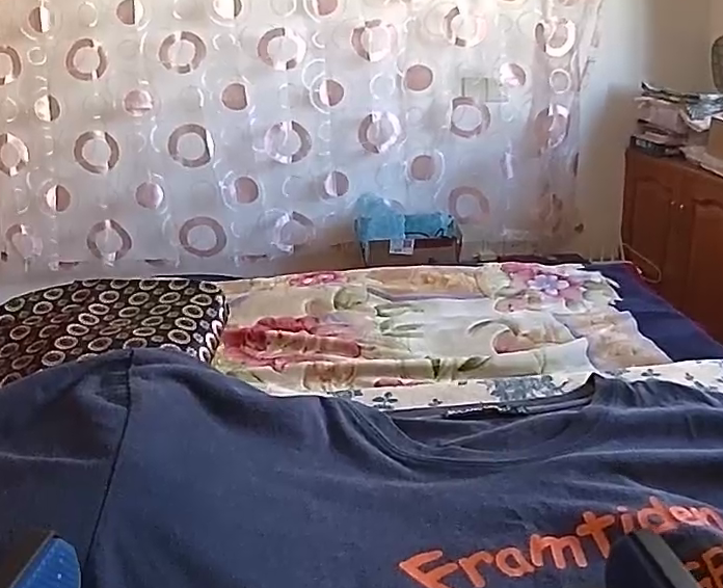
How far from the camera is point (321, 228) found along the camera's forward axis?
214.3 cm

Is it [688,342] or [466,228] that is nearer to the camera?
[688,342]

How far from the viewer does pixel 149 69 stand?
1898 mm

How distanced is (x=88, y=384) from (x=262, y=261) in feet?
6.10

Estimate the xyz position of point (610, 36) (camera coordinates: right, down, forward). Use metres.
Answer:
(0.889, -0.940, 2.063)

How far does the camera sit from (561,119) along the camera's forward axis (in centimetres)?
211.9

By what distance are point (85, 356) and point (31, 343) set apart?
53mm

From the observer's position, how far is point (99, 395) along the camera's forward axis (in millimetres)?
302

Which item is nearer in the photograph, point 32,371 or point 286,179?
point 32,371

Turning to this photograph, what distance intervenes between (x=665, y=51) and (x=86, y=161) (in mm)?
2093

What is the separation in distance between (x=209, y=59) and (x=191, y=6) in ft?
0.62

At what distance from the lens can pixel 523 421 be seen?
0.42 m

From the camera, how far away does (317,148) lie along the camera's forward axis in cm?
206.1

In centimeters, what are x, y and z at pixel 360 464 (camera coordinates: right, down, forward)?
(0.0, 10.1, 37.4)

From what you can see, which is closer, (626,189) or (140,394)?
(140,394)

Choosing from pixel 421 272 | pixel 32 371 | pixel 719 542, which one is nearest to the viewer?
pixel 719 542

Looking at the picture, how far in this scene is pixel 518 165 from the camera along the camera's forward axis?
7.080 feet

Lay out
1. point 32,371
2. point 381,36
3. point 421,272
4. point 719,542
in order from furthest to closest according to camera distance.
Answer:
point 381,36 > point 421,272 > point 32,371 > point 719,542

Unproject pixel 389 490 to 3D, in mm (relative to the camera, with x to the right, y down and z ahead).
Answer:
(16, 109, 347)

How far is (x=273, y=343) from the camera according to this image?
1168 millimetres

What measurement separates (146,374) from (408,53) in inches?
74.25

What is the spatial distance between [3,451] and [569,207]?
2202 mm

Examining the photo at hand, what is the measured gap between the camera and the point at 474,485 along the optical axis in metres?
0.35
